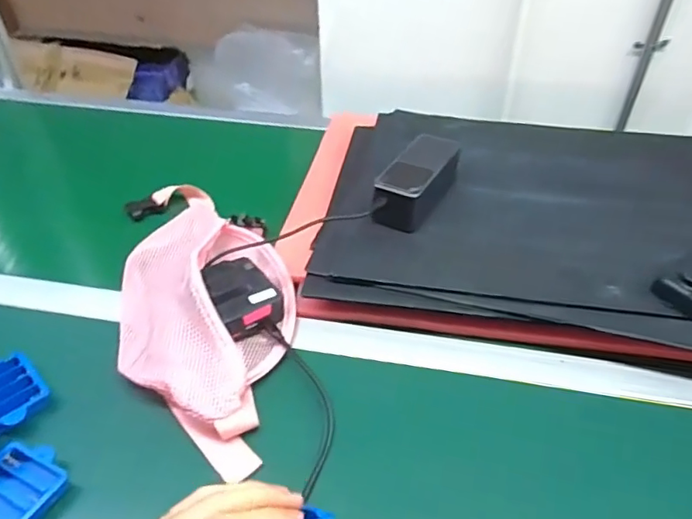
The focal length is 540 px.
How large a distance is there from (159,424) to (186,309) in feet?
0.40

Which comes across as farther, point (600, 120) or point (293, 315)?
point (600, 120)

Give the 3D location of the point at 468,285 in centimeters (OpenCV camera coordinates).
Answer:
(12.3, 2.7, 53.8)

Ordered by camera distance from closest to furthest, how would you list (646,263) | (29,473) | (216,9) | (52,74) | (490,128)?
(29,473) < (646,263) < (490,128) < (52,74) < (216,9)

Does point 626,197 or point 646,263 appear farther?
point 626,197

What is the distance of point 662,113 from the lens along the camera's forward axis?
3.475ft

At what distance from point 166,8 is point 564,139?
4.329ft

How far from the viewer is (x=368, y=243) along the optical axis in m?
0.57

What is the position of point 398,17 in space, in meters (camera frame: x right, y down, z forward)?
(0.102, -0.459, 1.057)

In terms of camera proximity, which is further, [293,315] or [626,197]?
[626,197]

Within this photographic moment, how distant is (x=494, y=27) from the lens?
39.64 inches

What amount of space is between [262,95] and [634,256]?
109.7 centimetres

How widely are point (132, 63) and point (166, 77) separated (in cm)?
11.4

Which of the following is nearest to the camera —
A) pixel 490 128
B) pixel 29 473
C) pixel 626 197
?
pixel 29 473

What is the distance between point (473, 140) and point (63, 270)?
4.146ft

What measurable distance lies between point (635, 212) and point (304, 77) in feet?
3.13

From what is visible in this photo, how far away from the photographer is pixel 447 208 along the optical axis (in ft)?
2.01

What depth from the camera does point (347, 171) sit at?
69.9 centimetres

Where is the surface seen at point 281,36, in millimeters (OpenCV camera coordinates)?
(-152, -532, 1330)

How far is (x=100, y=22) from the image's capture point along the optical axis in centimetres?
160.7

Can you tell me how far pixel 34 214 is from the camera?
1.44 m

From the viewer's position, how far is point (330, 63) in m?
1.13

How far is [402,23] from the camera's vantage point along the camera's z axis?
1062mm
